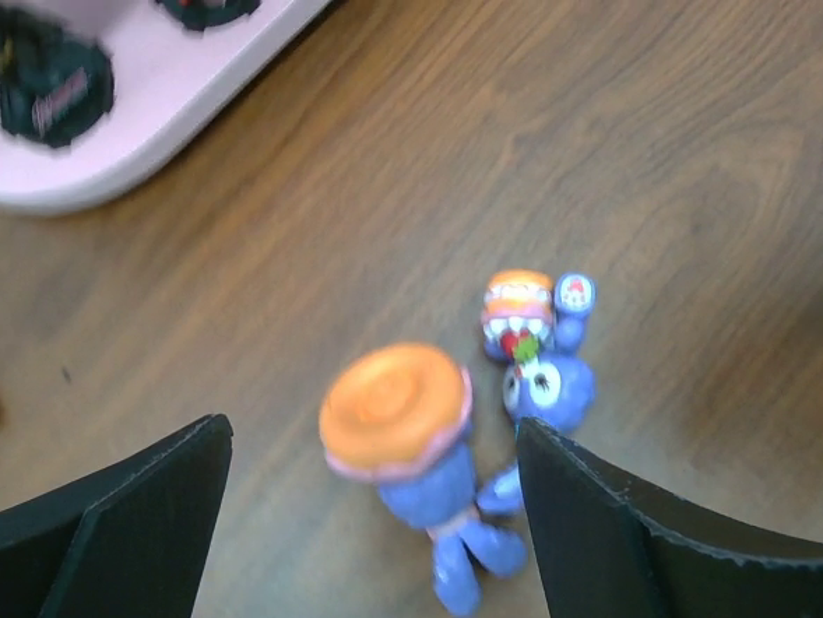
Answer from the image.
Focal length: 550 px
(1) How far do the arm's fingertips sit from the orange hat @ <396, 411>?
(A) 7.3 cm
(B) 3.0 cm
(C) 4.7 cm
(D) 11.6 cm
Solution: (C) 4.7 cm
